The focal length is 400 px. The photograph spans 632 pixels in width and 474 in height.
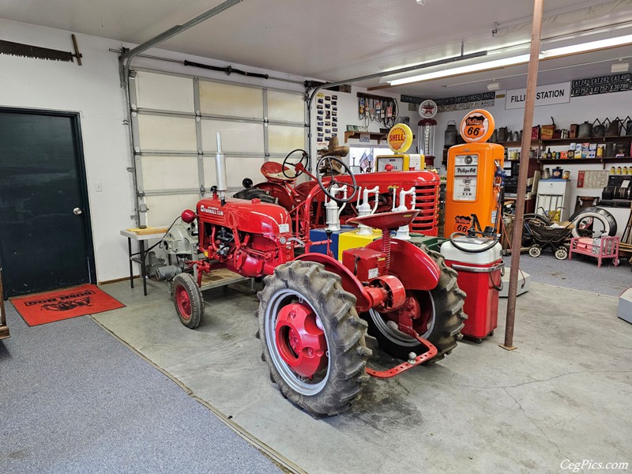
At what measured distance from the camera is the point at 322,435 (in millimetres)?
2076

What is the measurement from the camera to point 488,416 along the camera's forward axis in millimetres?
2234

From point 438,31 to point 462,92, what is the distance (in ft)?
14.3

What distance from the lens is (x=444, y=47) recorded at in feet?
17.8

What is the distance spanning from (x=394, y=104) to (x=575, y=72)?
3268 mm

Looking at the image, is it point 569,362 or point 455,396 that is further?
point 569,362

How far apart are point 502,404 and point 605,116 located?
7.21 meters

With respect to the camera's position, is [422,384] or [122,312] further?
[122,312]

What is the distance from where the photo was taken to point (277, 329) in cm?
235

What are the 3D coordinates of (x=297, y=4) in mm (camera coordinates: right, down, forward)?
(-179, -2248, 3857)

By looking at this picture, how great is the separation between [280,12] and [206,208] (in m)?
2.14

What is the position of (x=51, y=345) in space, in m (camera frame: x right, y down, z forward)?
(-2.11, 0.87, 3.19)

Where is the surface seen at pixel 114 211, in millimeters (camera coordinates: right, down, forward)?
(-2500, -319, 4965)

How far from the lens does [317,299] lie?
206cm

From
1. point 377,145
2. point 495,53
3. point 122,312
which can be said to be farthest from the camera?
point 377,145

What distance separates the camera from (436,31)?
475 cm

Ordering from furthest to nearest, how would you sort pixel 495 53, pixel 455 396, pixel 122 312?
pixel 495 53
pixel 122 312
pixel 455 396

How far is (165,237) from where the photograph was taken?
4.50 m

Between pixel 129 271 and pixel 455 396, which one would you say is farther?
pixel 129 271

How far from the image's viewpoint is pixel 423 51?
5.62 m

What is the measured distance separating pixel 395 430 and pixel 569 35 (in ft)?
15.7

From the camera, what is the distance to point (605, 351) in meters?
3.03

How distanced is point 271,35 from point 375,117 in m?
3.92
